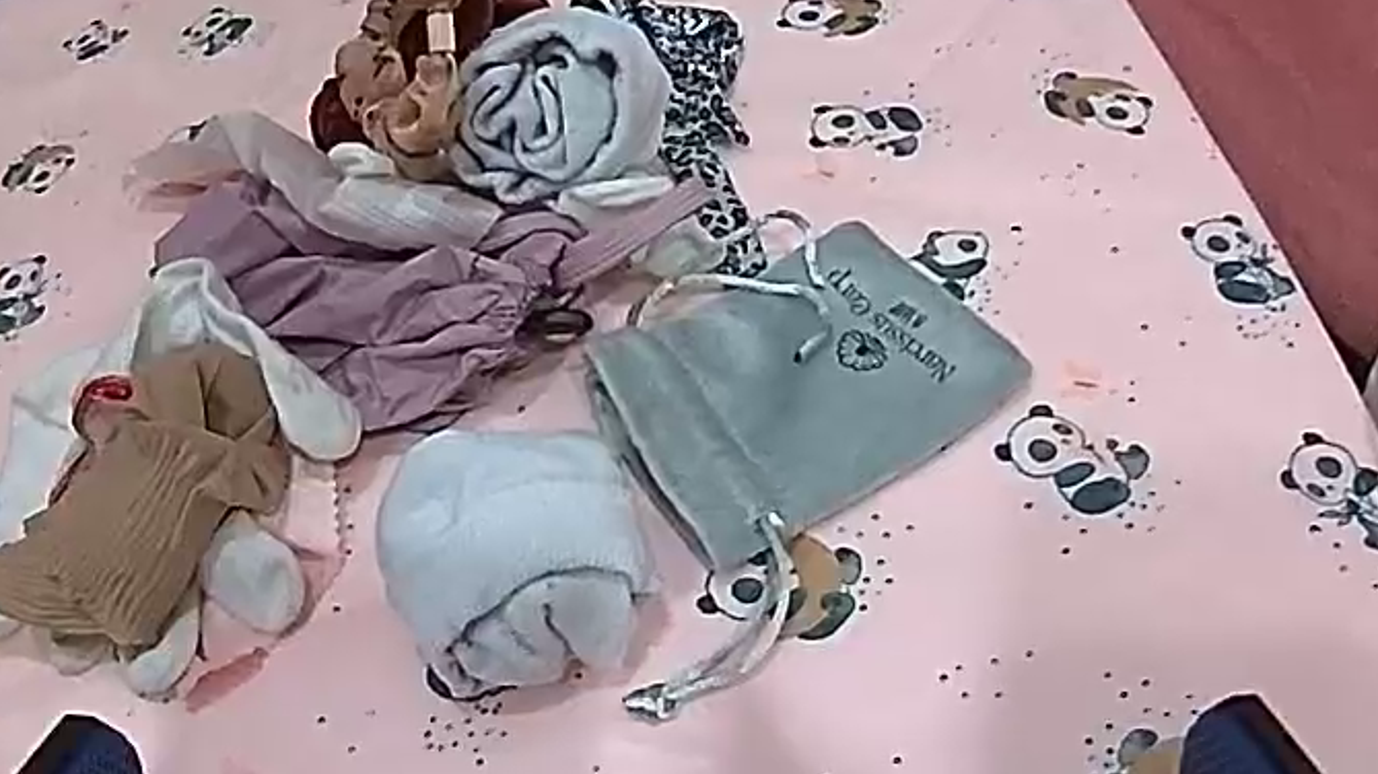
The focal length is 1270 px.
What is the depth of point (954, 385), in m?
0.301
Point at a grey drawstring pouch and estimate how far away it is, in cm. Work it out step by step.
Pixel: (791, 392)
Opposite edges: (617, 329), (818, 524)
Size in pixels = √((818 − 617)² + (524 − 329)²) = 280 px
Real size ≈ 6.9 cm
Distance = focal length × real size / size in pixels = 1270 × 6.9 / 280 = 31.3 cm
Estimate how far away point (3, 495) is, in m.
0.321
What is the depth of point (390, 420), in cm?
31.0
